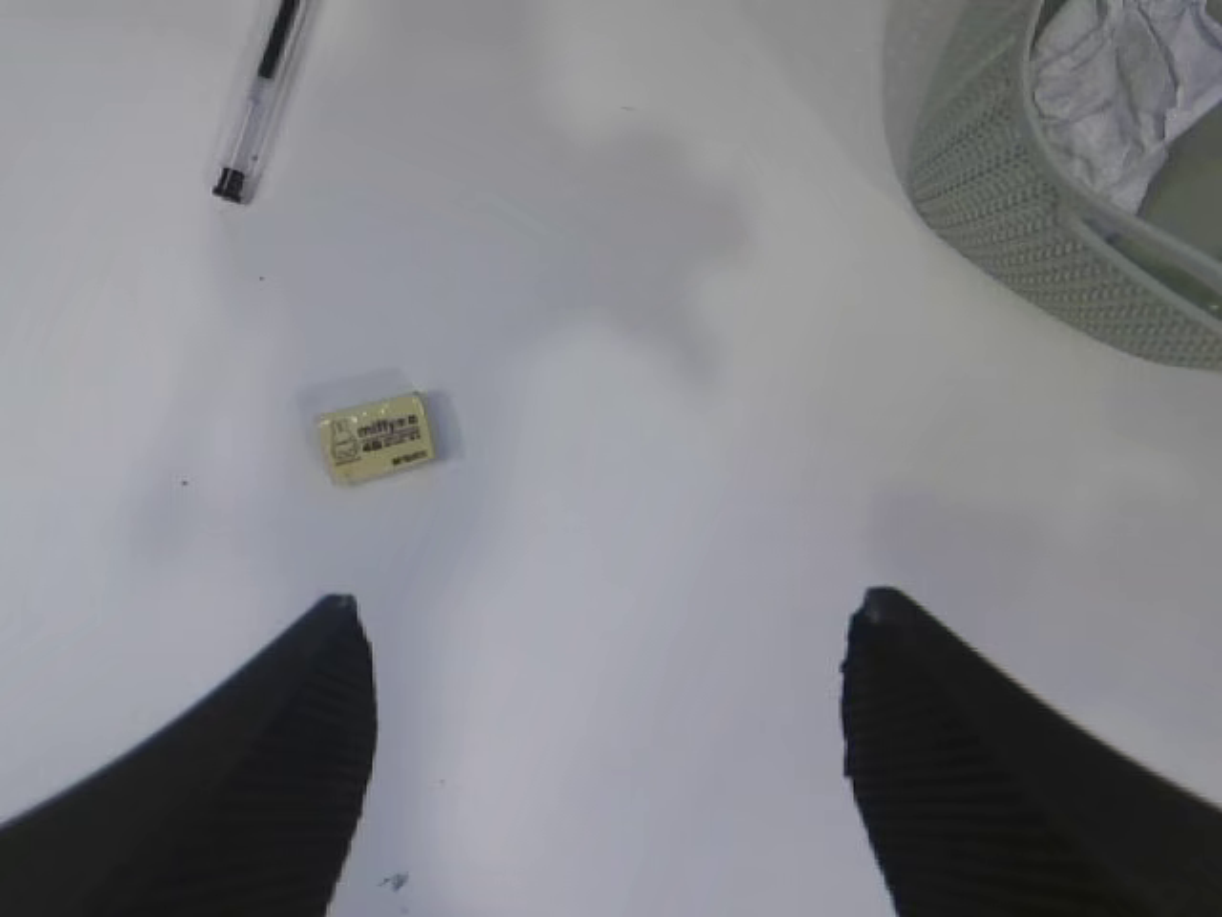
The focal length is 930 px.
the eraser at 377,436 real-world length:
3.2cm
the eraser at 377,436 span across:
2.2cm
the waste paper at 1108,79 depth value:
29.4cm
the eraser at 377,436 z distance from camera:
28.4cm
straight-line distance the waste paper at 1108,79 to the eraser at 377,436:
25.2cm
